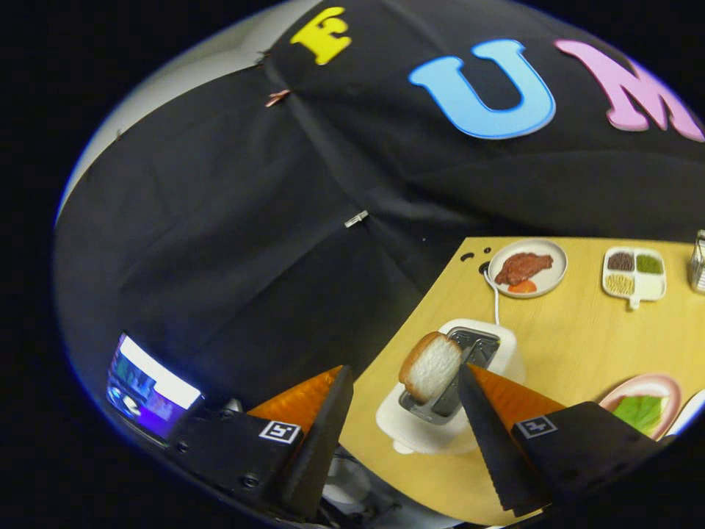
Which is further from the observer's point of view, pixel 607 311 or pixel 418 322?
pixel 418 322

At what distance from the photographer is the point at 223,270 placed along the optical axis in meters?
0.71

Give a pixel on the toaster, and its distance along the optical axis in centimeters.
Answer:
[443, 426], 18.9 centimeters

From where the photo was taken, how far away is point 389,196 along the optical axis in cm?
88.8

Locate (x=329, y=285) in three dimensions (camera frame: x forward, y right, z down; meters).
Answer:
(0.884, -0.087, 0.087)

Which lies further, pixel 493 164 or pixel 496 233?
pixel 496 233

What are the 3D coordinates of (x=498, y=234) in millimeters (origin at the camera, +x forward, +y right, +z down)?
(669, 463, -120)

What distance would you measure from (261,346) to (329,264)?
419 mm

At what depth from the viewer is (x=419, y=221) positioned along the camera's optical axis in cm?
88.7

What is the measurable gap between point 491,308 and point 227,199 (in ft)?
2.85

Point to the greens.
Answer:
(637, 412)

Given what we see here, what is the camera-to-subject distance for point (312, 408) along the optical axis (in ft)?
0.31

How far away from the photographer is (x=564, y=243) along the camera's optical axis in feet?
1.48

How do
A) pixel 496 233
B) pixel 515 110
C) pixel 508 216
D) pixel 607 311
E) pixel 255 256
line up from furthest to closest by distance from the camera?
1. pixel 255 256
2. pixel 496 233
3. pixel 508 216
4. pixel 515 110
5. pixel 607 311

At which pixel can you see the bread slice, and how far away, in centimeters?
(429, 366), 23.7 centimeters

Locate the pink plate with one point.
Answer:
(656,382)

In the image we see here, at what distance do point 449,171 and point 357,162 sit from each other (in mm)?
387

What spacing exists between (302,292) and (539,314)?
722 mm

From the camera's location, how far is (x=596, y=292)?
11.46 inches

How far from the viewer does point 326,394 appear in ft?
0.35

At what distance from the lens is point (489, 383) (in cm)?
9.7
